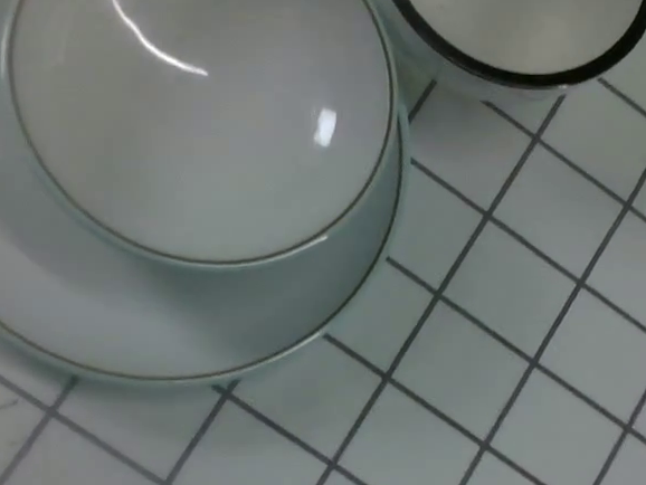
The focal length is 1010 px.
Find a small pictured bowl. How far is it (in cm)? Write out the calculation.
Location: (162, 167)
Opposite edges: (16, 113), (395, 113)
Apparent size = 395 − 16 = 379 px
Physical size ≈ 12.9 cm
Distance = focal length × physical size / apparent size = 1010 × 12.9 / 379 = 34.4 cm
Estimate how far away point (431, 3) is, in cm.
40.3
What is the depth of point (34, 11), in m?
0.333
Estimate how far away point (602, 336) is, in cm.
43.2
